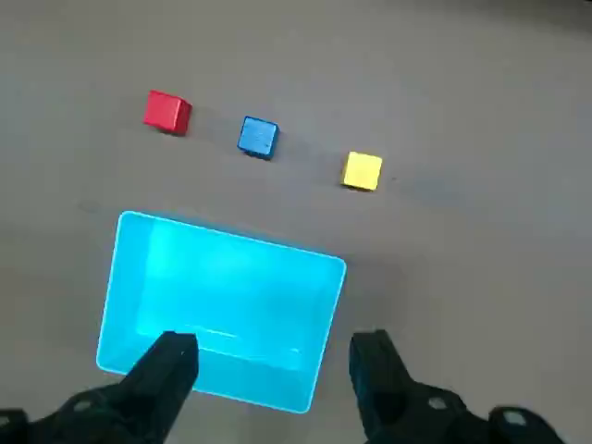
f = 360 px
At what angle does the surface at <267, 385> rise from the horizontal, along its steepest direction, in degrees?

86

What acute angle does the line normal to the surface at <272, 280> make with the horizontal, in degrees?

90

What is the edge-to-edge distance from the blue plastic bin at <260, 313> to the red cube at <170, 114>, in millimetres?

123

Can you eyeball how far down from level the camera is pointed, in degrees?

83

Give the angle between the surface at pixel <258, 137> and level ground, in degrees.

4

